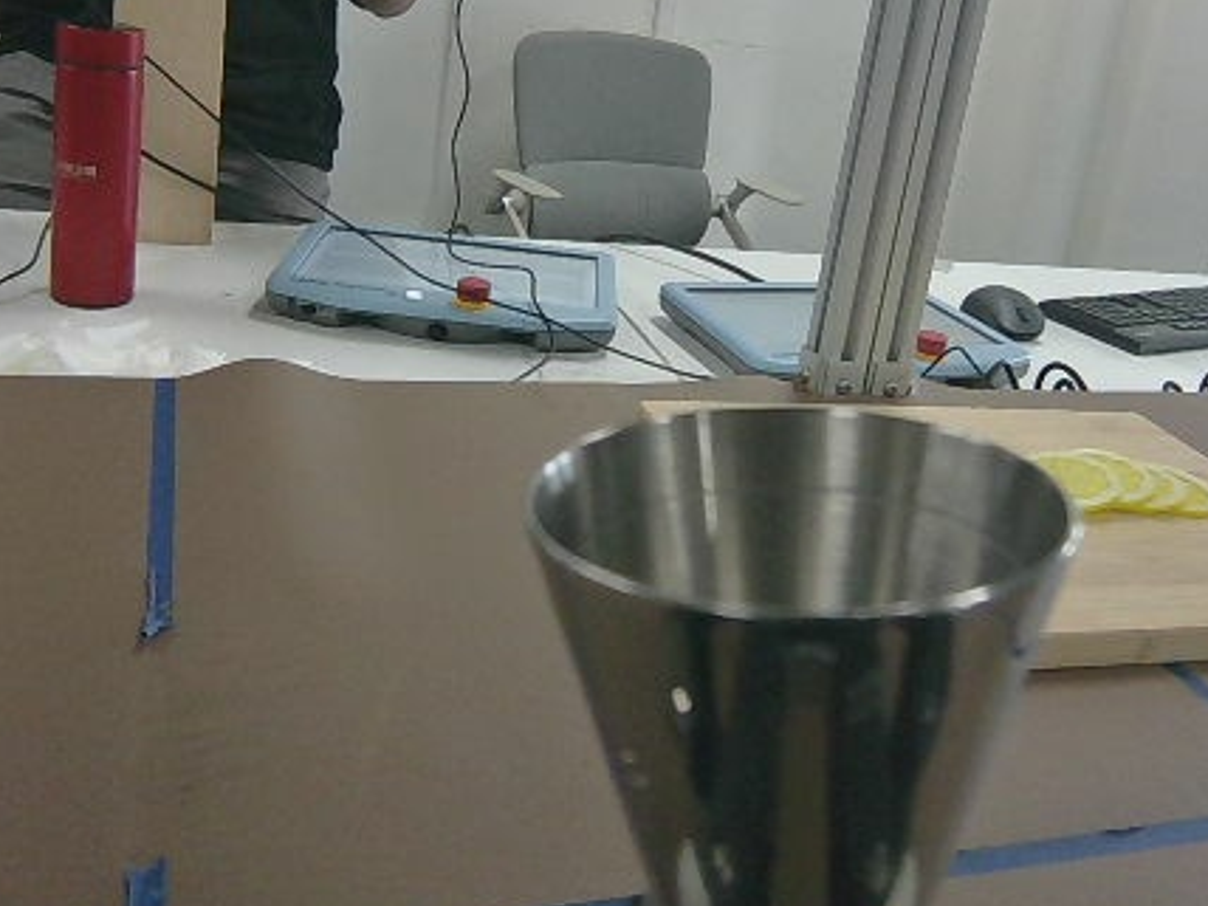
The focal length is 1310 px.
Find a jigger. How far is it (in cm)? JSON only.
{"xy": [738, 551], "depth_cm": 14.2}
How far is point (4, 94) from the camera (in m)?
1.444
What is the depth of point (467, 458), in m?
0.644
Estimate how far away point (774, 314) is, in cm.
121.8
